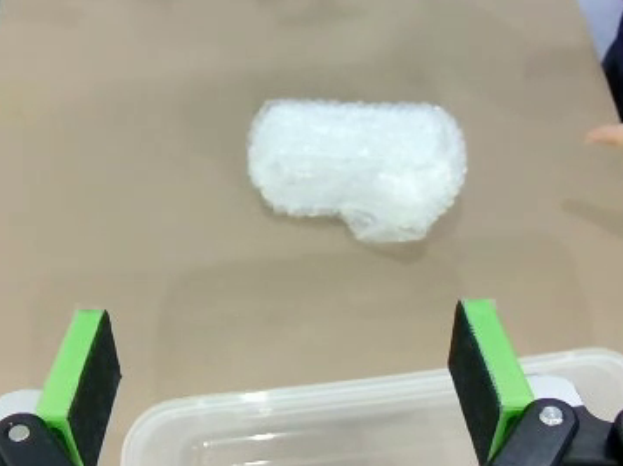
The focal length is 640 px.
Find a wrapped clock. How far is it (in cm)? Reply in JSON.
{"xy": [355, 171], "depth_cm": 43.7}
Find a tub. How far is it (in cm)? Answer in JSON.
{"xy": [239, 452], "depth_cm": 43.1}
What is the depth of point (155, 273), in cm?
49.0
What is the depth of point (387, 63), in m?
0.564
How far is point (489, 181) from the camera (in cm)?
50.9
